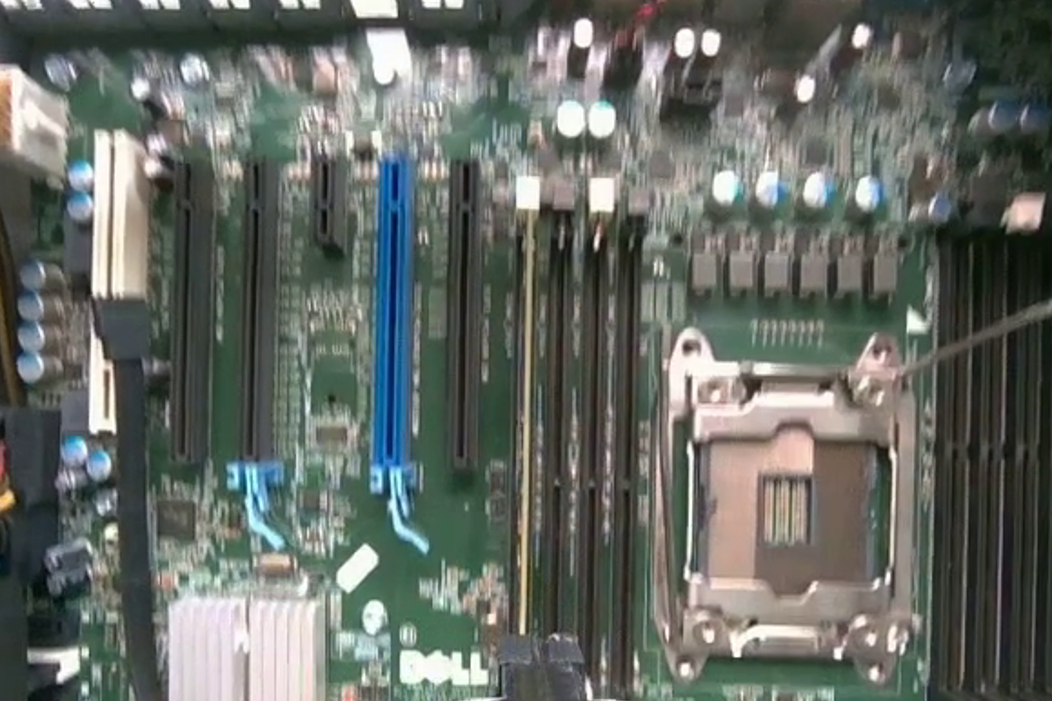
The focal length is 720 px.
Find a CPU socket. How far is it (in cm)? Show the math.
Location: (784, 464)
Opposite edges: (784, 365), (784, 656)
Apparent span = 656 − 365 = 291 px
Actual span ≈ 8.5 cm
Distance from the camera = focal length × actual span / apparent span = 720 × 8.5 / 291 = 21.0 cm
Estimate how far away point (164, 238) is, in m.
0.219
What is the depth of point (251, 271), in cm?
21.0
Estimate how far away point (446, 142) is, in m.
0.216
